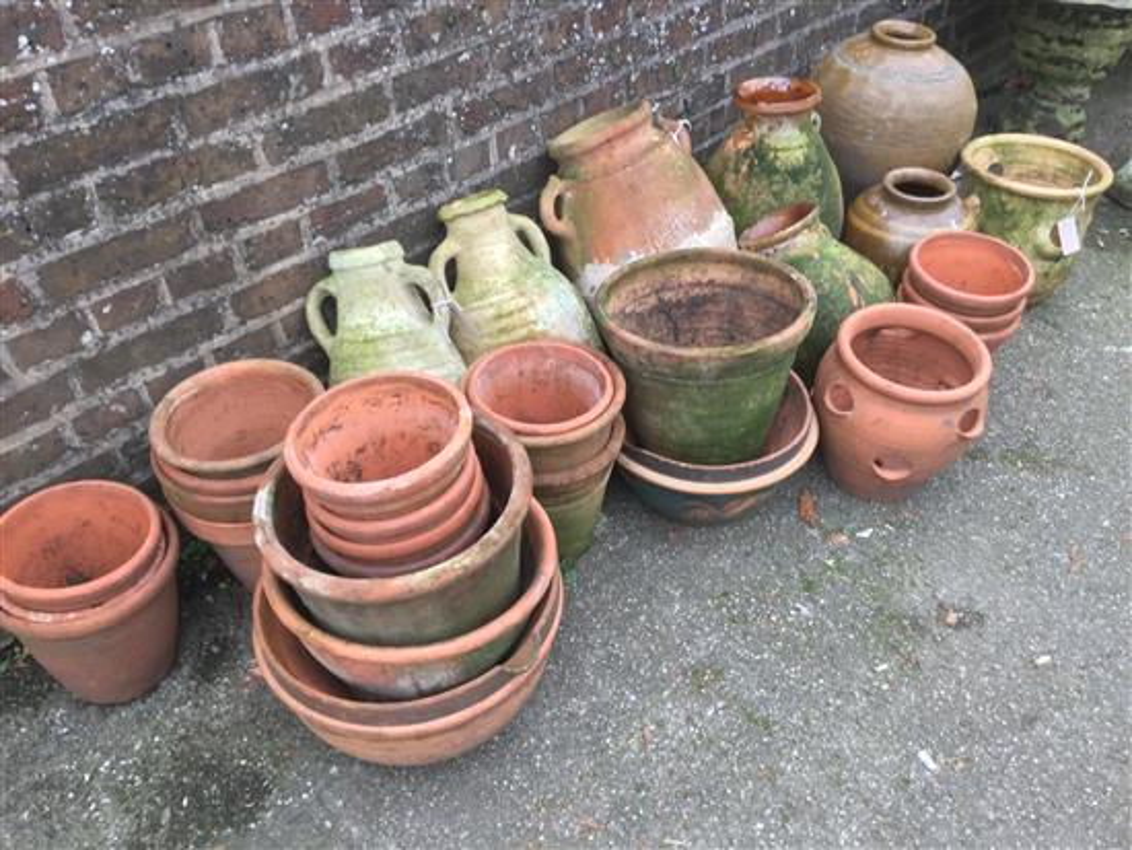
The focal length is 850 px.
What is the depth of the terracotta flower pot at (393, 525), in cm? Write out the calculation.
Opposite edges: (327, 529), (484, 476)
True span: about 31.6 cm
Apparent span = sqrt((484 - 327)^2 + (529 - 476)^2) = 166 px
Depth = focal length * true span / apparent span = 850 * 31.6 / 166 = 161.8 cm
